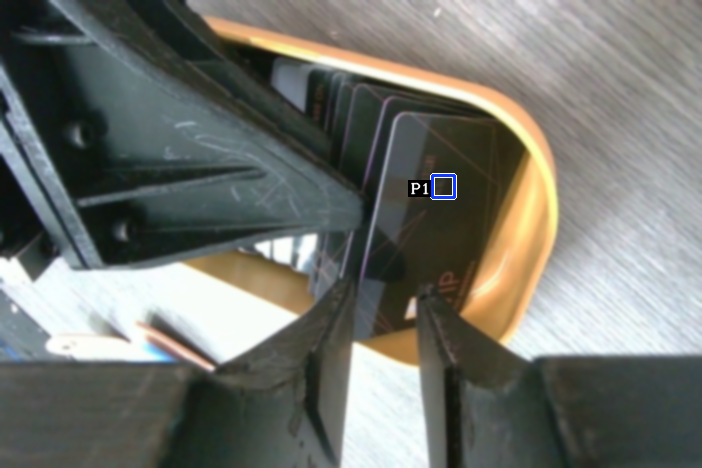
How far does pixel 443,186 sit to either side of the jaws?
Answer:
Best guess: 1.9 cm right.
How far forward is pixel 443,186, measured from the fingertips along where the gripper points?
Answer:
Around 1.8 cm to go.
